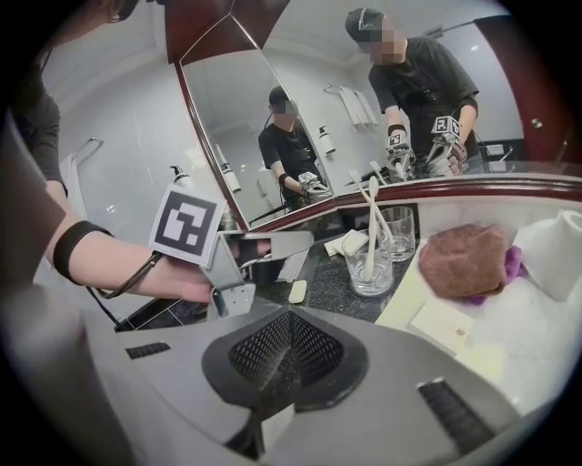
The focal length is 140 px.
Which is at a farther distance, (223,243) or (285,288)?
(285,288)

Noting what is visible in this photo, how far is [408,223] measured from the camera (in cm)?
21.1

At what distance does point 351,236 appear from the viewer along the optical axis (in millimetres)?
235

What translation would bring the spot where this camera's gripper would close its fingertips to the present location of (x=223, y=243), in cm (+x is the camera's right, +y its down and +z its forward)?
(-5.8, -4.6, 1.4)

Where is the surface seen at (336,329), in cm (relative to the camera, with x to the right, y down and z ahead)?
(2.7, 5.7, 7.1)

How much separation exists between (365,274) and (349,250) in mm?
49

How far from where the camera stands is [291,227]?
1.625 feet

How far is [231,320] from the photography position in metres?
0.080

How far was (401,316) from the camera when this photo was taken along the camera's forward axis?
14.6cm

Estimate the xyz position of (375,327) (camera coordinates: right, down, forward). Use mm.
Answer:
(54, 59, 71)

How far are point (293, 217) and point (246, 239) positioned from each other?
34.3 centimetres

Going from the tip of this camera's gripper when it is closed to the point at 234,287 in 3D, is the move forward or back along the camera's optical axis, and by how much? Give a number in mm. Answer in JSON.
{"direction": "forward", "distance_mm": 39}

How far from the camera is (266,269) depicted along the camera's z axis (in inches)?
7.87

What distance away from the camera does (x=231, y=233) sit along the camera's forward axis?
0.129 metres

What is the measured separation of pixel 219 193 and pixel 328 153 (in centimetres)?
64.3

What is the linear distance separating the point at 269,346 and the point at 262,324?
0.019 metres

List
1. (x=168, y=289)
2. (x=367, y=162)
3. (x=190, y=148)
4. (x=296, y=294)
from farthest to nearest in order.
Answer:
1. (x=367, y=162)
2. (x=190, y=148)
3. (x=296, y=294)
4. (x=168, y=289)

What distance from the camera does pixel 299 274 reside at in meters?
0.360

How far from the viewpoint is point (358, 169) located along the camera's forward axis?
925mm

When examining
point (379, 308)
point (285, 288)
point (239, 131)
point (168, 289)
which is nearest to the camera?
point (168, 289)

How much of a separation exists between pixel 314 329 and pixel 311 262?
0.313m

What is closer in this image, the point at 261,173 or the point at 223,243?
the point at 223,243

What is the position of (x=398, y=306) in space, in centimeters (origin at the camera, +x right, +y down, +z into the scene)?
(16.0, 10.5, 16.1)

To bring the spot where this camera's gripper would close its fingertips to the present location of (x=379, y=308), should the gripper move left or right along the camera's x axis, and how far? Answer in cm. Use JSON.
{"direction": "right", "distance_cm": 14.3}

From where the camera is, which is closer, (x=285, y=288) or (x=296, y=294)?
(x=296, y=294)

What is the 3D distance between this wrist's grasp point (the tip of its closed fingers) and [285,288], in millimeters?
237

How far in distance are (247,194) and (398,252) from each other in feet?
5.551
